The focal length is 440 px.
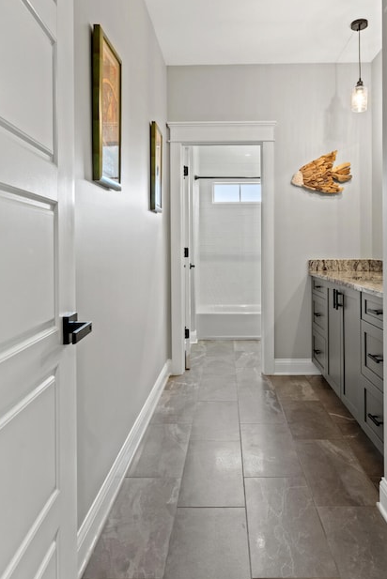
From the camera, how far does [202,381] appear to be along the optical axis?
143 inches

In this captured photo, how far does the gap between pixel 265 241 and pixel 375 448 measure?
182 centimetres

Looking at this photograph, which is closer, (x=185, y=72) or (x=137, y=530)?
(x=137, y=530)

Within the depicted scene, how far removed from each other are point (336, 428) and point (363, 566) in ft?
3.77

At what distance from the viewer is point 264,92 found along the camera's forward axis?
11.7 ft

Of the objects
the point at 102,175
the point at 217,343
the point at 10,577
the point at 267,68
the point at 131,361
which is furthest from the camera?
the point at 217,343

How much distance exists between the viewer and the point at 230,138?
358 centimetres

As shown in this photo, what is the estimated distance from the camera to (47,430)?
3.24 feet

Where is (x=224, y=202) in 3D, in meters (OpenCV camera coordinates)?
(0.39, -1.08, 5.34)

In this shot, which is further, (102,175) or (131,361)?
(131,361)

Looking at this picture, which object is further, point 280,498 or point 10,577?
point 280,498

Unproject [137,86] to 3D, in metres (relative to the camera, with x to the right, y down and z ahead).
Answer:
(-0.32, -1.18, 2.51)

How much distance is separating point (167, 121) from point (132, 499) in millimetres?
2796

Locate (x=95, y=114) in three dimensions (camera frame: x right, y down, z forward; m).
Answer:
(-0.37, -0.67, 1.67)

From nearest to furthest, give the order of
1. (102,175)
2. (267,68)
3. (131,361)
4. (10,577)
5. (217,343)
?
(10,577), (102,175), (131,361), (267,68), (217,343)

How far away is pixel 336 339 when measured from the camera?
2955mm

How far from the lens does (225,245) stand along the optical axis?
5402 millimetres

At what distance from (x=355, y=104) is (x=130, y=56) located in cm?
166

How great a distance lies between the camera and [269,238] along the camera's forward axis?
3661mm

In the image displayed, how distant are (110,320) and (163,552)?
0.89m

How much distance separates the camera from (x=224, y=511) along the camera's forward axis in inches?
75.3

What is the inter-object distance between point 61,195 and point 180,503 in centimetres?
150

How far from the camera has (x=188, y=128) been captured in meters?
3.61
